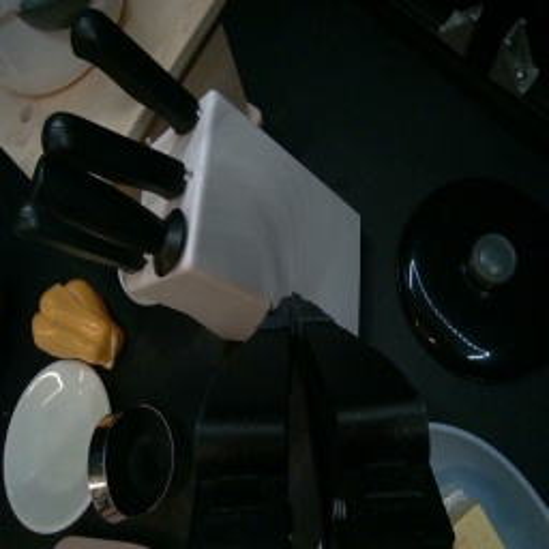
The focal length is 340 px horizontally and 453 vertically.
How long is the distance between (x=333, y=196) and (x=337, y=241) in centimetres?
2.4

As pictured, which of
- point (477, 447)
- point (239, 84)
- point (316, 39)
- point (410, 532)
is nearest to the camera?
point (410, 532)

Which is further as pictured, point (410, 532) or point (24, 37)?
point (24, 37)

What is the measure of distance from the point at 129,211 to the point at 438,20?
0.291 meters

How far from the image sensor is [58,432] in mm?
293

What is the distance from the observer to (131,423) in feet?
0.833

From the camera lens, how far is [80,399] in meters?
0.294

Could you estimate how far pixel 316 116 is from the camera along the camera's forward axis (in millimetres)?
319

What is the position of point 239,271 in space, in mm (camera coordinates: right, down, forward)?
(-18, -1, 166)

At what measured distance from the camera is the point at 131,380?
0.290 m

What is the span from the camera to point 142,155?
14.7 cm

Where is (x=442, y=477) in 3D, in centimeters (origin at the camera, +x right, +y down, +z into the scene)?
(10.8, 9.9, 21.6)

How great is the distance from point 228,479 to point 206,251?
3.69 inches

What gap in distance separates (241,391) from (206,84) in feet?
0.714

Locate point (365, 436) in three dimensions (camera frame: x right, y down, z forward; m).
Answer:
(0.019, 0.026, 0.071)

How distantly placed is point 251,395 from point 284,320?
40 mm

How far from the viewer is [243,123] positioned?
0.179 metres

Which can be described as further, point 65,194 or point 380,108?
point 380,108

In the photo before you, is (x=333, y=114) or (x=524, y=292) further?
(x=333, y=114)

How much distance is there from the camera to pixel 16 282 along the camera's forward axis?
34.7 cm

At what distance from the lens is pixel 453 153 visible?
28.1cm

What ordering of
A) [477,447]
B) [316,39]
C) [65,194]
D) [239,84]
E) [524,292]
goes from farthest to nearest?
1. [316,39]
2. [239,84]
3. [524,292]
4. [477,447]
5. [65,194]

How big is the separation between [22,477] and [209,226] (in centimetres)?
26.9
